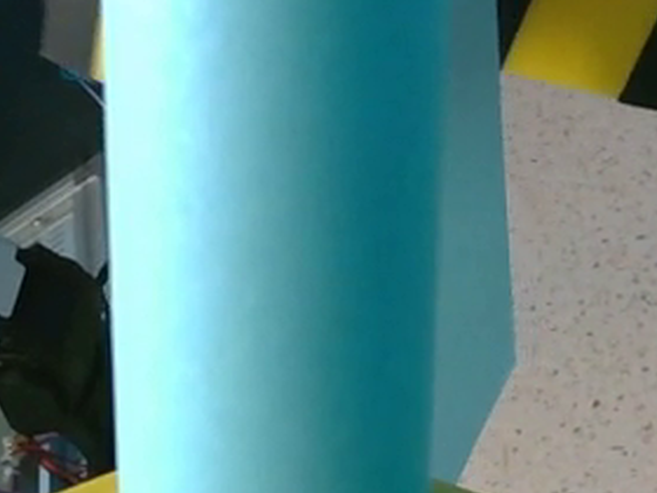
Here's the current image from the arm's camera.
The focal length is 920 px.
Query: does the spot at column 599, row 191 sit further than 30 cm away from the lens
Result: Yep
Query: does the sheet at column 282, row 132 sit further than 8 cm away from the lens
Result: Nope
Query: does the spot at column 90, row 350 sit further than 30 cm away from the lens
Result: Yep
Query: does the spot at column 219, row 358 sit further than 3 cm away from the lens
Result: Yep
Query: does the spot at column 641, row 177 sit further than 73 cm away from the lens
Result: Nope
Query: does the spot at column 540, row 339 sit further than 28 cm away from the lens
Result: Yep
